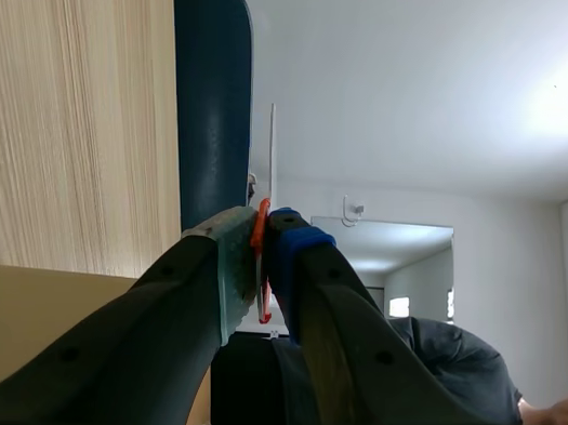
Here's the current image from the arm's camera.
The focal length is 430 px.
depth at pixel [308, 202] (m) = 2.78
line length pixel [307, 167] to pixel [308, 202] (m) = 0.32
distance camera to pixel [444, 283] (m) = 2.64
Distance (pixel [121, 224], pixel [533, 181]) (m) = 2.47
